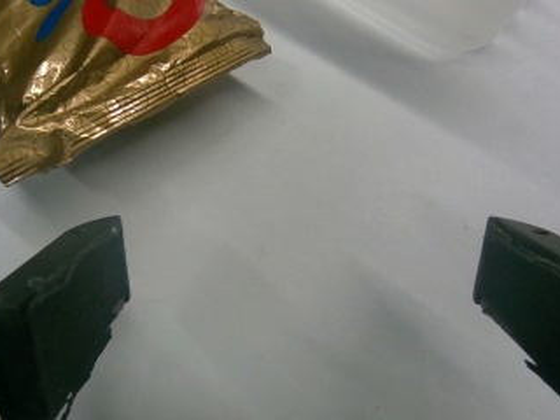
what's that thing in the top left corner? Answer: it's a shiny packet with a crimped edge.
Compute the depth of the spot at (62, 305) in camera coordinates. (Unit: cm) A rough figure will do. Answer: 6
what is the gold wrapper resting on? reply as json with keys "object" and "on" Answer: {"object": "gold wrapper", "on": "white surface"}
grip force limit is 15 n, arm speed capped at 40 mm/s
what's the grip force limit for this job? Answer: 15 n
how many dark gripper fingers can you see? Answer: two of them
Which sits closer to the camera, the spot at (420, 216) or the point at (431, 21), in this frame? Answer: spot at (420, 216)
